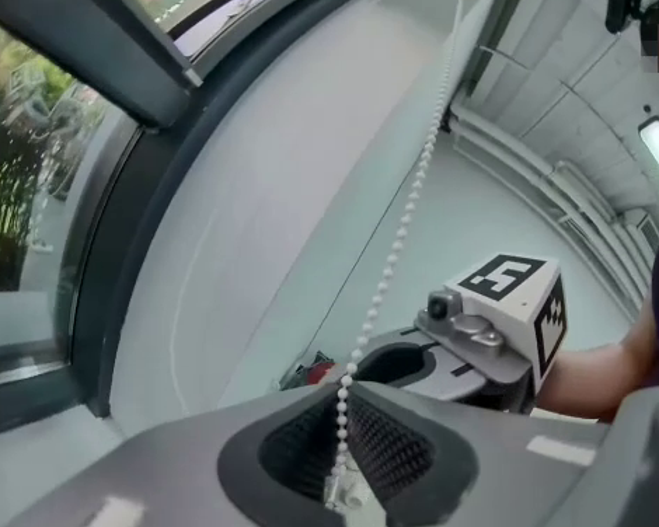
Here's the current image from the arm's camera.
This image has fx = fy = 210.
Q: Please report the distance between the lens and the surface at (160, 208). Measure in cm.
A: 26.8 cm from the camera.
Q: Please estimate how far the surface at (327, 351) lies from the surface at (160, 208). Measure in cm.
A: Looks like 148.9 cm.
Q: Which is farther from the spot the photo was taken from, the surface at (271, 100) or the surface at (327, 351)?
A: The surface at (327, 351) lies farther out.
